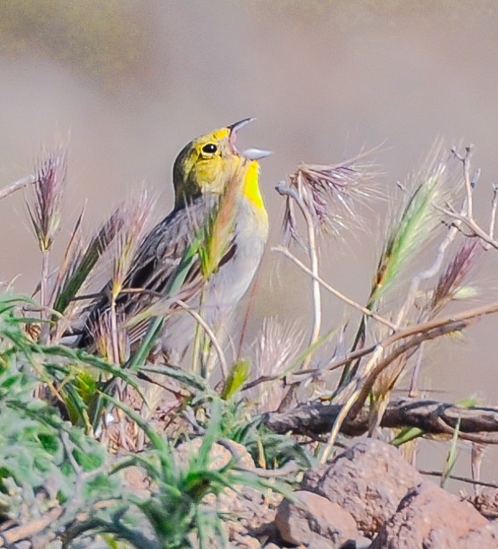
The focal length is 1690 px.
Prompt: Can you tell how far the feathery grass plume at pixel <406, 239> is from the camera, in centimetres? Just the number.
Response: 81.3

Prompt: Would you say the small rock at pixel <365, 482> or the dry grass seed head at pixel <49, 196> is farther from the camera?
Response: dry grass seed head

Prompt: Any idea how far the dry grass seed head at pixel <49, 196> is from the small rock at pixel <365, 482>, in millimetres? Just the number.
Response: 267

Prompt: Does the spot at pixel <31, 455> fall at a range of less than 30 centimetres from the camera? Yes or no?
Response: No

